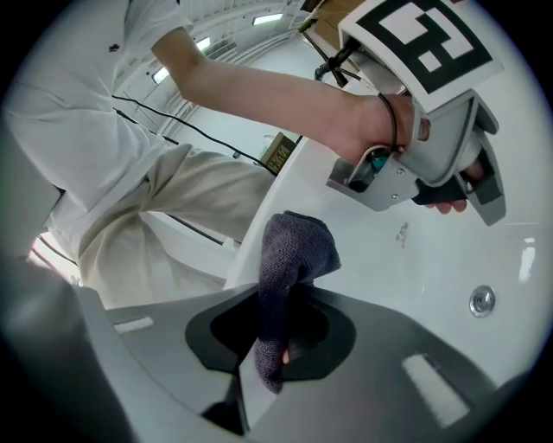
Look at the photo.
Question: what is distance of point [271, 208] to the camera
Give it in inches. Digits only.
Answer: 5.8

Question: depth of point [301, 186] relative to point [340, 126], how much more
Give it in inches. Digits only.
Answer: 2.4

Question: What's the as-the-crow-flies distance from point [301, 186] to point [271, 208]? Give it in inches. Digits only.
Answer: 1.8

